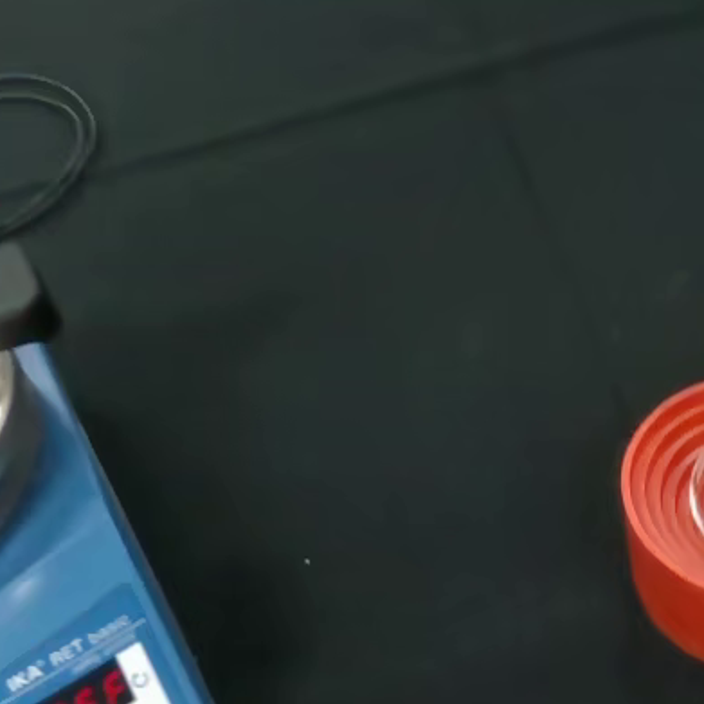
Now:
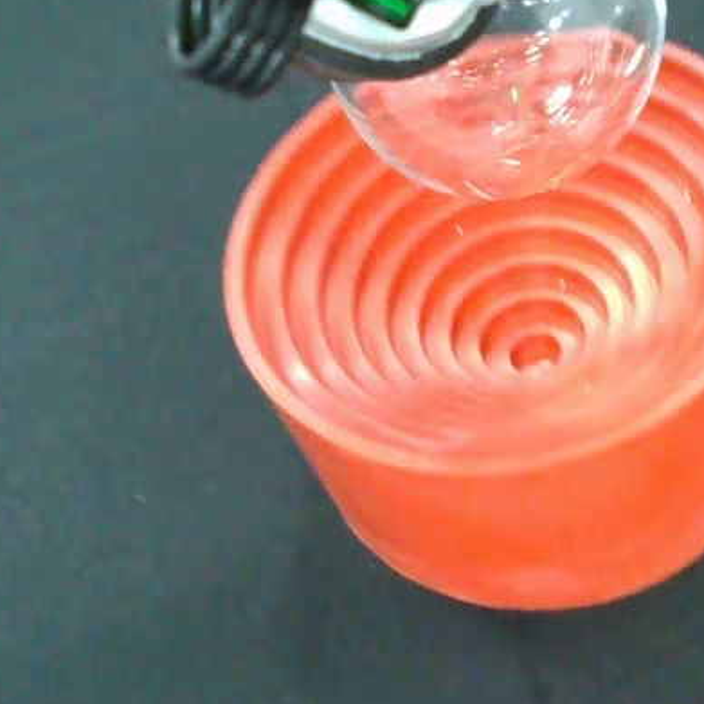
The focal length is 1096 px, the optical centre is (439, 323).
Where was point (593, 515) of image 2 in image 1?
out of view
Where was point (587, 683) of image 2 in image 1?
out of view
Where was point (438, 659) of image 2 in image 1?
out of view
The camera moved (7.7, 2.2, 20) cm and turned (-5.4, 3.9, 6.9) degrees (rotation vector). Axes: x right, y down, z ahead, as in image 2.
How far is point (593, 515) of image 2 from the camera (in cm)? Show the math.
Match in image 1: out of view, so can't triangulate
Depth ≈ 16.7 cm
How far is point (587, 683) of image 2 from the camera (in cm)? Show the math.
Match in image 1: out of view, so can't triangulate
Depth ≈ 18.6 cm
